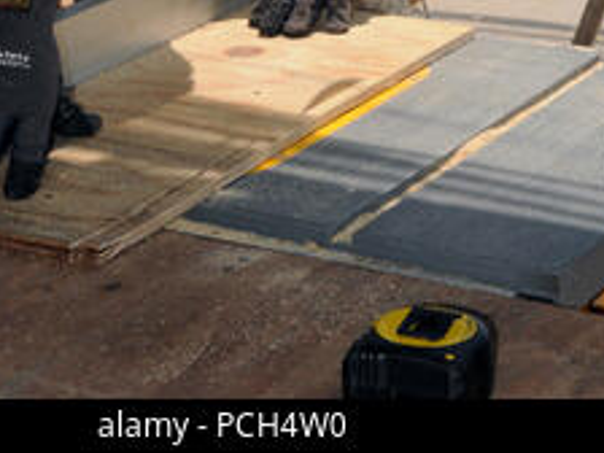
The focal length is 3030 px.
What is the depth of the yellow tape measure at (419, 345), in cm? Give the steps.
Endpoints: (345, 354), (496, 353)
Actual size ≈ 10.3 cm
Size in the image = √((496 − 345)² + (354 − 353)²) = 151 px
Distance from the camera = focal length × actual size ÷ size in the image = 3030 × 10.3 ÷ 151 = 206.7 cm
